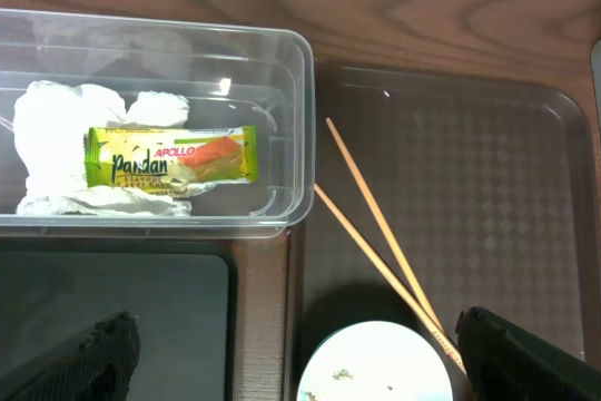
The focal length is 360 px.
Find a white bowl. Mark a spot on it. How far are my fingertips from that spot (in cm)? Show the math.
Where the fingertips would meet: at (291, 329), depth ≈ 9.5 cm
White bowl: at (375, 362), depth ≈ 30.3 cm
Forward = object depth - fingertip depth = 30.3 - 9.5 = 20.8 cm
Right of the fingertips ≈ 6.9 cm
Down from the fingertips ≈ 10.2 cm
Straight-line distance = √(forward² + right² + down²) = √(20.8² + 6.9² + 10.2²) = 24.2 cm
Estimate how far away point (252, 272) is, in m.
0.315
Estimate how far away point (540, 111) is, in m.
0.376
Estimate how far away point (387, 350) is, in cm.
29.8
